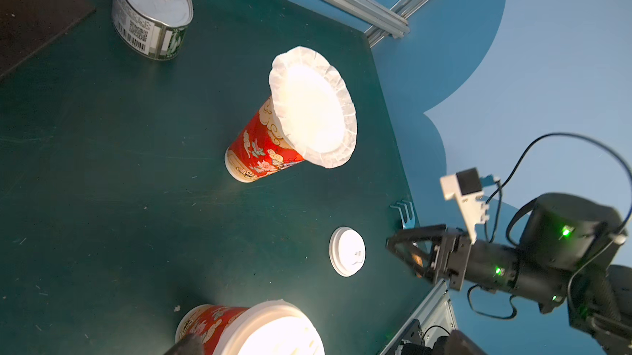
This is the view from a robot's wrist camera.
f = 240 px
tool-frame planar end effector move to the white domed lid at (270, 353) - left: 3.7 centimetres, down: 8.0 centimetres
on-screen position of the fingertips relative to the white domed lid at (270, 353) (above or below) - above
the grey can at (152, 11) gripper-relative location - left: 18.7 centimetres, up: 13.7 centimetres, forward: 26.0 centimetres
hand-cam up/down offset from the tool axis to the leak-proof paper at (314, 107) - up: 5.1 centimetres
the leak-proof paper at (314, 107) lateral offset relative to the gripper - left: 1.0 centimetres
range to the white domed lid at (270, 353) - 16.9 centimetres
